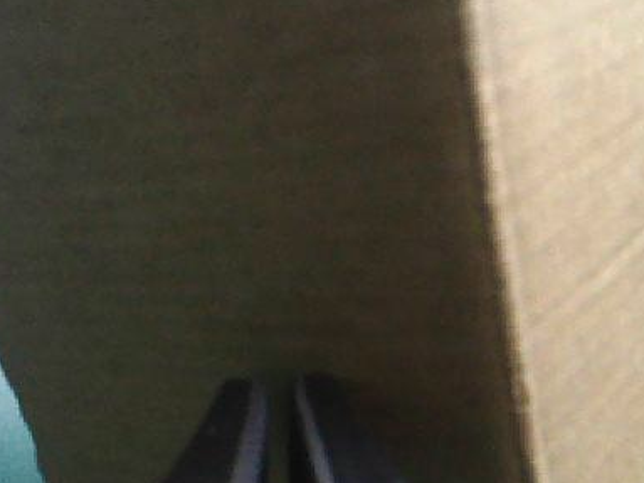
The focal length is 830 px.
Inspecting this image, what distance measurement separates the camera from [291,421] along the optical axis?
0.390ft

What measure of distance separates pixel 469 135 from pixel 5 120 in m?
0.08

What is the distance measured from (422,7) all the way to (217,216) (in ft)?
0.14

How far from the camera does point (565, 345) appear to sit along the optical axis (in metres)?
0.12

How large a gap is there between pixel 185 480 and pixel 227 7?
0.06 metres

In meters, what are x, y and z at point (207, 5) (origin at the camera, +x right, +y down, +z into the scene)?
(-0.015, -0.031, 0.108)

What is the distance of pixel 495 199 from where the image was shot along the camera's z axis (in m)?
0.10

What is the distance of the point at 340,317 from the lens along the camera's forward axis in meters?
0.12

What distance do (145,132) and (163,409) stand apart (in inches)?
1.92

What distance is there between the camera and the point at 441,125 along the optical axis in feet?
0.33

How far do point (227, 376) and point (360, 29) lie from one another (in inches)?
2.32

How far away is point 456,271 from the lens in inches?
4.14

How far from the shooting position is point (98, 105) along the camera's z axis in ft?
0.40

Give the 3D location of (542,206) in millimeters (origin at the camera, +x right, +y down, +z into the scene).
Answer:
(28, -5, 109)

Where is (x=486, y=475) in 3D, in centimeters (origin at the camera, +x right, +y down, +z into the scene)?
(2.2, 3.1, 11.4)

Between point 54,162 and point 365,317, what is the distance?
0.06 meters

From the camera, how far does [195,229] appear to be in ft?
0.40

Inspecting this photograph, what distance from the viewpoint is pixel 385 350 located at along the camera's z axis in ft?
0.37
